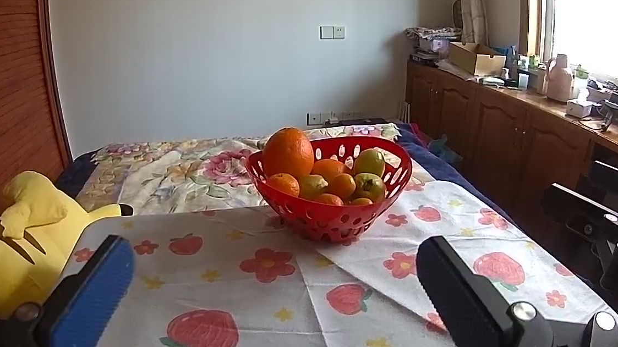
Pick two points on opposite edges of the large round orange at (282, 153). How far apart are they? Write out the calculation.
Physical size ≈ 7.4 cm
Edges: (262, 153), (313, 153)
Size in the image = 313 − 262 = 51 px
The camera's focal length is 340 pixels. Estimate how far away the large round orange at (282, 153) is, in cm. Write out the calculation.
Distance = focal length × physical size ÷ size in the image = 340 × 7.4 ÷ 51 = 49.3 cm
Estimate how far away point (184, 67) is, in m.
2.071
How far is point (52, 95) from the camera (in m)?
1.064
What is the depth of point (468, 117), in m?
1.681
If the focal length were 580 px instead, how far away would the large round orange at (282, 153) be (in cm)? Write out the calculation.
Distance = focal length × physical size ÷ size in the image = 580 × 7.4 ÷ 51 = 84.2 cm
